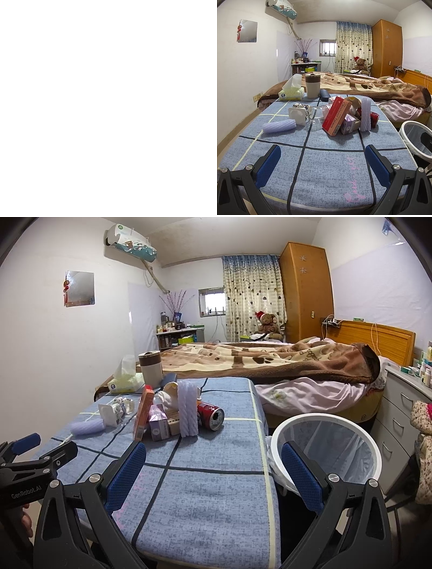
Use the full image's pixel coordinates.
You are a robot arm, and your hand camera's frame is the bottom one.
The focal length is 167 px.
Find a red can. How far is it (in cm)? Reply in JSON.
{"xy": [211, 415], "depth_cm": 32.4}
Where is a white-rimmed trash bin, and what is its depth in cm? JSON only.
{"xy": [325, 453], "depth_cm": 33.1}
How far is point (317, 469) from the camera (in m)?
0.070
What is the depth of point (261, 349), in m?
1.471
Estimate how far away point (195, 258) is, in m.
2.209
